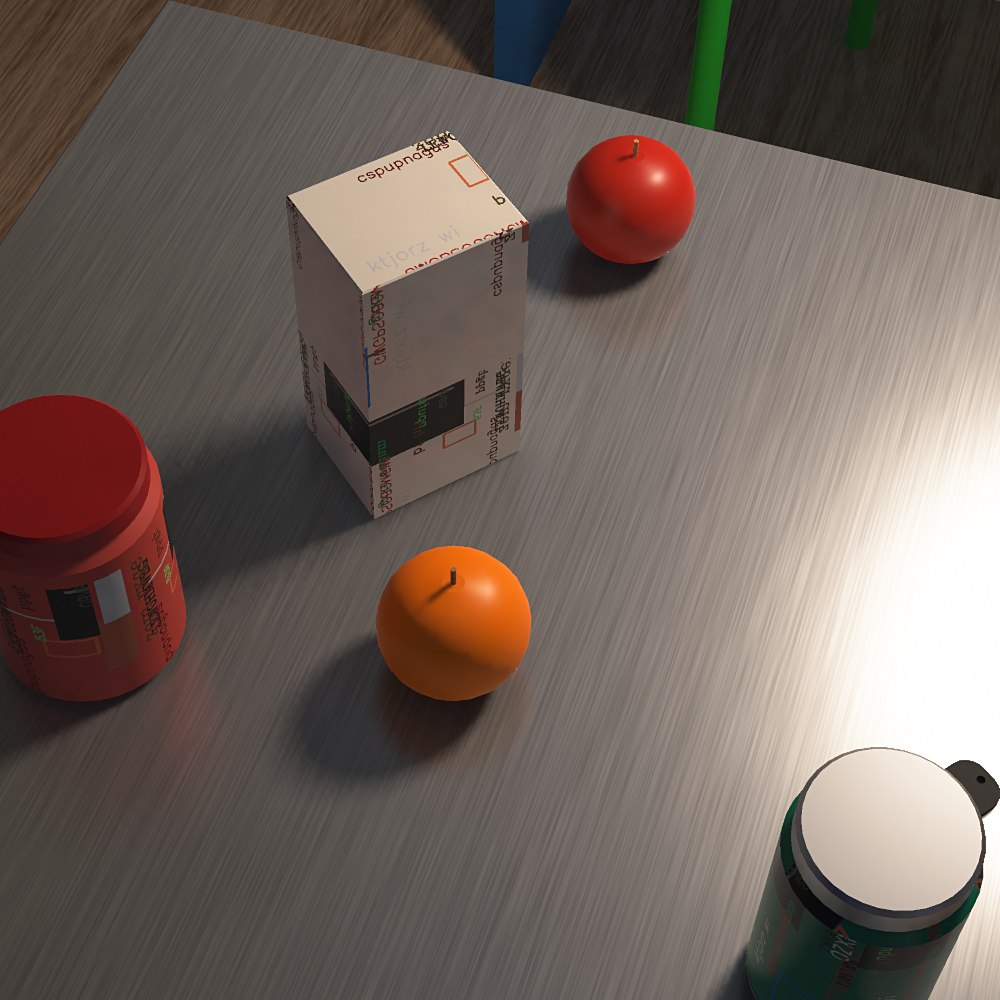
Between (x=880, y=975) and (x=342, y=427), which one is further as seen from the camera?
(x=342, y=427)

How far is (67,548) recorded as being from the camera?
0.787 m

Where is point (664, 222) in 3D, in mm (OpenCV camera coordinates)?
(85, -144, 1009)

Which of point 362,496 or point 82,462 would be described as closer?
point 82,462

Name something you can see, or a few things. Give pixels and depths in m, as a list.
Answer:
- jar (867, 882): 0.685 m

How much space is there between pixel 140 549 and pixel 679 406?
1.008 feet

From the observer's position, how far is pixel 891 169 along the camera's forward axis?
2052 millimetres

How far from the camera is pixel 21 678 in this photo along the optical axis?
87.5 cm

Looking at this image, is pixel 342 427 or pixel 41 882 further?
pixel 342 427

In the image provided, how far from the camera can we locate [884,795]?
0.706 metres

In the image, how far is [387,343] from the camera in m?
0.850

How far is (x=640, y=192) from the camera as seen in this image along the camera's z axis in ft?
3.285

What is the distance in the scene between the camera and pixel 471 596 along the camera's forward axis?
2.762ft

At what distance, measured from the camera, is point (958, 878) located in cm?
68.7

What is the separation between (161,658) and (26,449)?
12.4 centimetres

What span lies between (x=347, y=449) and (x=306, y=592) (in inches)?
2.83

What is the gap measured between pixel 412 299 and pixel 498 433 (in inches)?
5.10

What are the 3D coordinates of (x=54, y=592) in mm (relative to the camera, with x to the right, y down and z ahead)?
(-184, 38, 803)
